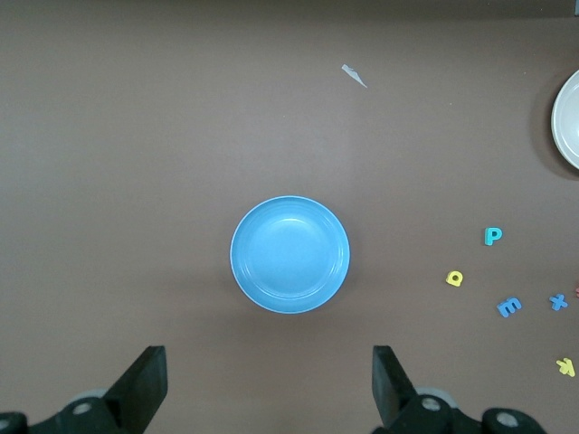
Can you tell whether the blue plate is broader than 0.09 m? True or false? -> true
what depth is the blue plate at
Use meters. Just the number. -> 0.597
